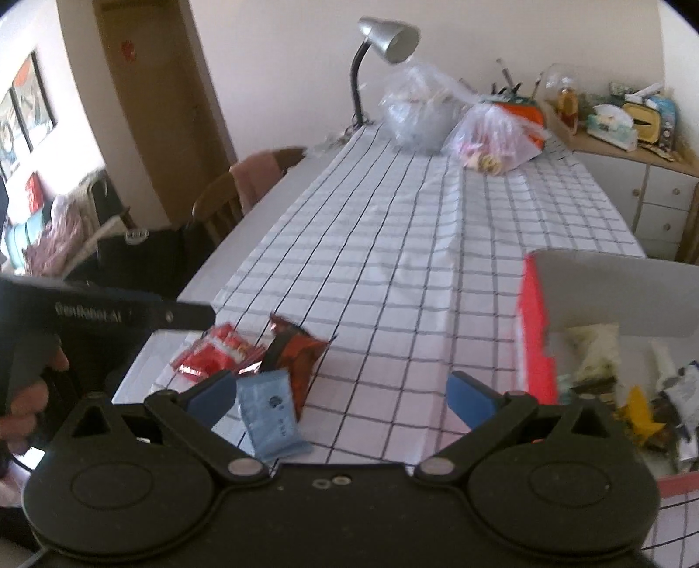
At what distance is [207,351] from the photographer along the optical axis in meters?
0.37

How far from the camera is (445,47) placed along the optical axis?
0.83m

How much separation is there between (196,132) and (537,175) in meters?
2.65

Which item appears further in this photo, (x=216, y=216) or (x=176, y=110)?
(x=176, y=110)

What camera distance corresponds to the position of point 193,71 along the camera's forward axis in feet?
6.68

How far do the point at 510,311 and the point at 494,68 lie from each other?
981 millimetres

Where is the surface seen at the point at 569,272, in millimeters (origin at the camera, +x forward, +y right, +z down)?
(261, 220, -24)

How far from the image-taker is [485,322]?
0.35 meters

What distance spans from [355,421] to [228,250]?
0.43 meters

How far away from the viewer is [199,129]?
234.4cm

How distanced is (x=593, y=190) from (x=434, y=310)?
1.683ft

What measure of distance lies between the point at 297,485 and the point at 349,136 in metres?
1.09

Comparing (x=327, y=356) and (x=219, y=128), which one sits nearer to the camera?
(x=327, y=356)

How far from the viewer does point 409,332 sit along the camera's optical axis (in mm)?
365

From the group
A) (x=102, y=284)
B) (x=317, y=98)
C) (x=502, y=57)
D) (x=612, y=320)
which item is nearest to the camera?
(x=612, y=320)

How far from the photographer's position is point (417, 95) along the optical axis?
27.29 inches

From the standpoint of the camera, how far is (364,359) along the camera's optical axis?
351mm

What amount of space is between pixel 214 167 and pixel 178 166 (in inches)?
18.91

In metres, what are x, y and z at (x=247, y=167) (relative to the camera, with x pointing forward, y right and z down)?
(0.915, -0.296, -0.399)

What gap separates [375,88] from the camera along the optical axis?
0.75 m

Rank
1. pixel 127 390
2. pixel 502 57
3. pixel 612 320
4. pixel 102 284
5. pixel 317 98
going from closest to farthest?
pixel 612 320, pixel 127 390, pixel 102 284, pixel 502 57, pixel 317 98

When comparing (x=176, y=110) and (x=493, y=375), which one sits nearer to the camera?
(x=493, y=375)

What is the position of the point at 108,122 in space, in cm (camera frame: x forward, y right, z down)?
(145.7, -151.2, -112.5)
